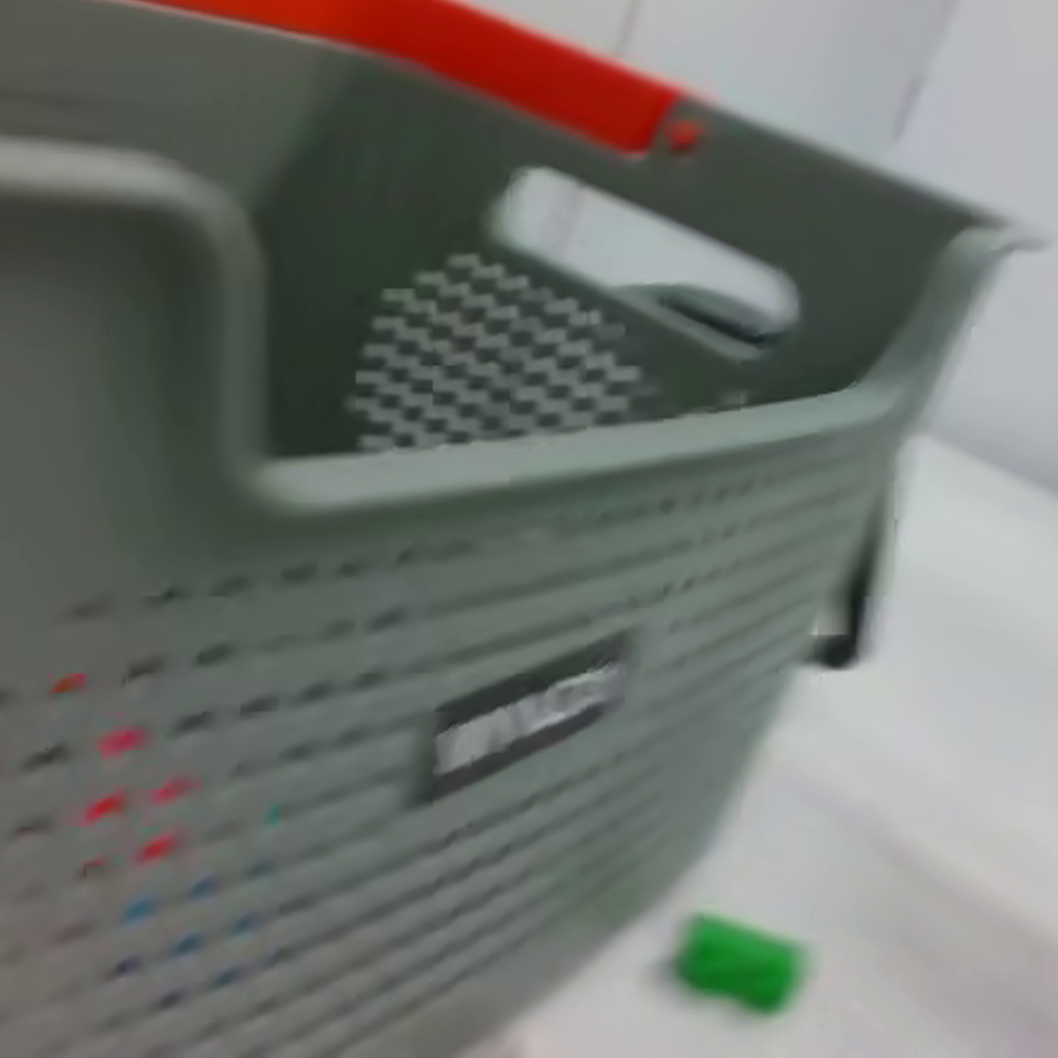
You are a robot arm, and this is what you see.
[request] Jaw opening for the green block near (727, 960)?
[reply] About 17 mm.
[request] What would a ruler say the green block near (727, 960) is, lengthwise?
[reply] About 31 mm.
